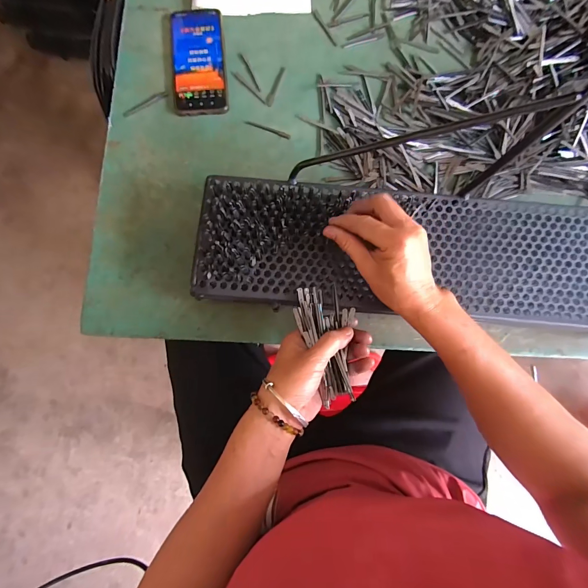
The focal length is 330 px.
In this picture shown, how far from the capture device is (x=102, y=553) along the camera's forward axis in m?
1.001

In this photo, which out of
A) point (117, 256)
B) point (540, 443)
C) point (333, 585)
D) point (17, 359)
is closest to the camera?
point (333, 585)

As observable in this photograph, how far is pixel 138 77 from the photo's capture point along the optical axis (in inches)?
18.26

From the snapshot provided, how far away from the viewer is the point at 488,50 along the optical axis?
0.479 metres

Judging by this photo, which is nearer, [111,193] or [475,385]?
[475,385]

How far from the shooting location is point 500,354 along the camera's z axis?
1.020 ft

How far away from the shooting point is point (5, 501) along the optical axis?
97.6cm

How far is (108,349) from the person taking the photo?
1030 mm

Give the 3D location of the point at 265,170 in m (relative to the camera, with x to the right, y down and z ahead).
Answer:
(-0.040, -0.176, 0.461)

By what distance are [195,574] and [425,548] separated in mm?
186

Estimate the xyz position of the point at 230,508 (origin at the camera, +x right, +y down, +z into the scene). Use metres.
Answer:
(-0.055, 0.185, 0.284)

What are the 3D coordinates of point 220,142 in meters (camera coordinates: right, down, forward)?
(-0.105, -0.218, 0.465)

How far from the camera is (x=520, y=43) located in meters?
0.480

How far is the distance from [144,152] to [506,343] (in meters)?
0.561

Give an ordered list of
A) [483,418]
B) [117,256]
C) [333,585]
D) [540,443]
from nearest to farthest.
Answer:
[333,585] < [540,443] < [483,418] < [117,256]

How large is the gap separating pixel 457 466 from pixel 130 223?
53.3 cm

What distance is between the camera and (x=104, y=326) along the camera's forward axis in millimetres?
425

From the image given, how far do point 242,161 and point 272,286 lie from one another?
21.1 cm

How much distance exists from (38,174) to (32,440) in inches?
31.27

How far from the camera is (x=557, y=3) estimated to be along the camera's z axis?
47.1 centimetres

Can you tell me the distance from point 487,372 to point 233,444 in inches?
9.42

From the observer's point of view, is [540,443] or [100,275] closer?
[540,443]

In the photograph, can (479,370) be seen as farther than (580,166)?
No
